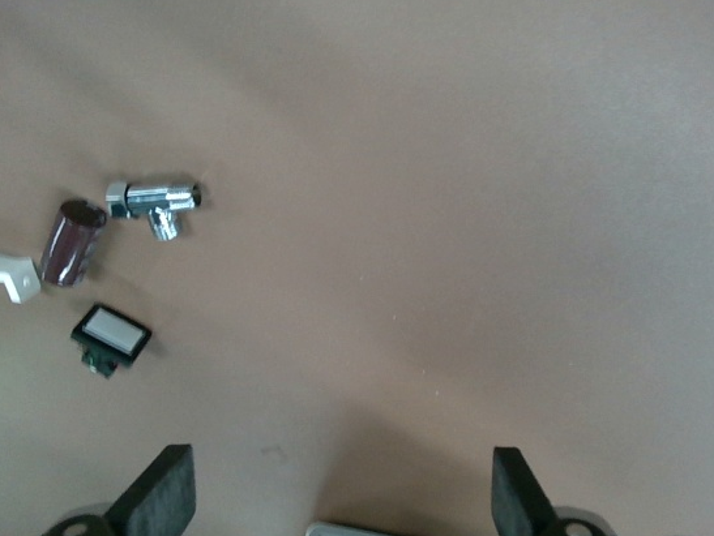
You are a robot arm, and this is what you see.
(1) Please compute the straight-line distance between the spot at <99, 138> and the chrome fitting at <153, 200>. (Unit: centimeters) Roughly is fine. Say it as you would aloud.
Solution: Five centimetres
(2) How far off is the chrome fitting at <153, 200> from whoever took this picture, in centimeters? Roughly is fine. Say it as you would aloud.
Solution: Thirty-four centimetres
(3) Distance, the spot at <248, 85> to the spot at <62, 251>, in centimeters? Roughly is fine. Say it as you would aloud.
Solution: Eighteen centimetres
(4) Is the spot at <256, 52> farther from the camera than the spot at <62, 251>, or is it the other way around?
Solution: The spot at <62, 251>
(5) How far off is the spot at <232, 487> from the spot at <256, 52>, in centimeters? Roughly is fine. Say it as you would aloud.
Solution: Forty-two centimetres
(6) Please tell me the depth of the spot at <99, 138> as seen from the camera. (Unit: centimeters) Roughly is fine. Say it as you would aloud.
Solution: Thirty-four centimetres
